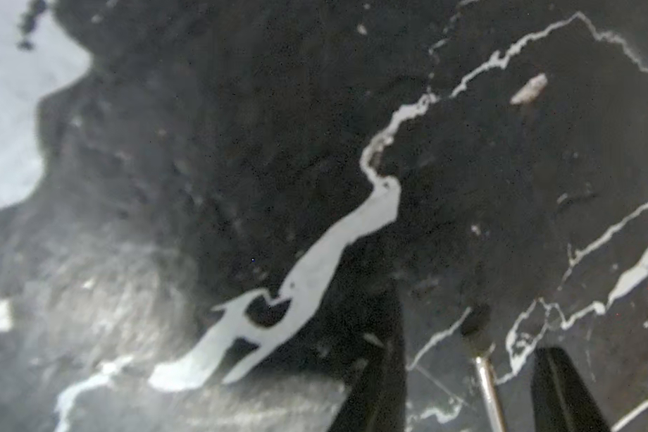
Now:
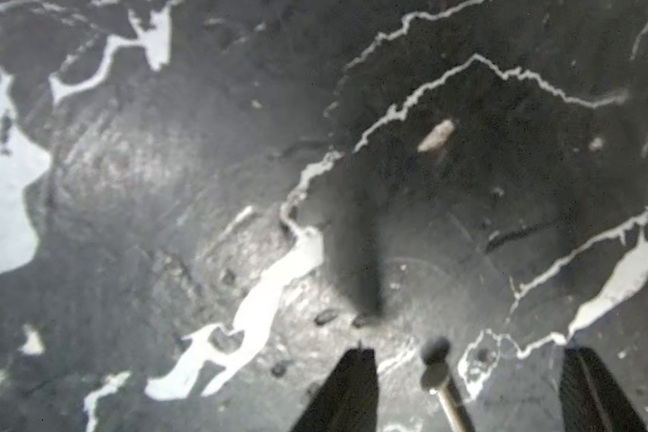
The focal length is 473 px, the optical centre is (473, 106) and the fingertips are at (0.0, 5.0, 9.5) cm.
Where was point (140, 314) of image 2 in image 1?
[162, 279]
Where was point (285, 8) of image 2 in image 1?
out of view
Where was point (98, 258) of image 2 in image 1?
[124, 202]
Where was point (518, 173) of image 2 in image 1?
[592, 136]
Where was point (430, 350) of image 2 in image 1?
[483, 322]
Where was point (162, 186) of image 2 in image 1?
[231, 114]
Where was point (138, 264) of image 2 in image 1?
[176, 212]
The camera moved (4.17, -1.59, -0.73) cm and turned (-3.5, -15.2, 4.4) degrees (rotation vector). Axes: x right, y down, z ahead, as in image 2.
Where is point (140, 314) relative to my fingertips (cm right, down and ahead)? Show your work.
Match in image 1: (162, 279)
Lens distortion: small
Corrected for the turn = (162, 279) rotated by (3.5, 15.2, -4.4) degrees = (333, 244)
Shift in x = 333 - 140 = 193 px
Pixels from centre = 333 - 473 = -140 px
Depth = (focal length · move right - pixels from centre · move ahead) / shift = (473 · 4.17 - (-140) · (-0.73)) / 193 = (1972.41 - 102.2) / 193 = 1870.21 / 193 = 9.7 cm
Right of the camera ≈ -6.8 cm
Down from the camera ≈ 4.0 cm
Offset = (right, down, depth) - fingertips = (-6.8, 4.0, 9.7) - (0.0, 5.0, 9.5) = (-6.8, -1.0, 0.2) cm
Between the fingers? no
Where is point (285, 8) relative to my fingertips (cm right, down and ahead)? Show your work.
Match in image 1: out of view, so can't triangulate
Estimated depth ≈ 8.4 cm
Right of the camera = (x - centre x) · depth / focal length = (285 - 473) · 8.4 / 473 = -3.3 cm
Down from the camera = (y - centre y) · depth / focal length = (8 - 106) · 8.4 / 473 = -1.7 cm
Offset = (right, down, depth) - fingertips = (-3.3, -1.7, 8.4) - (0.0, 5.0, 9.5) = (-3.3, -6.7, -1.1) cm
Between the fingers? no
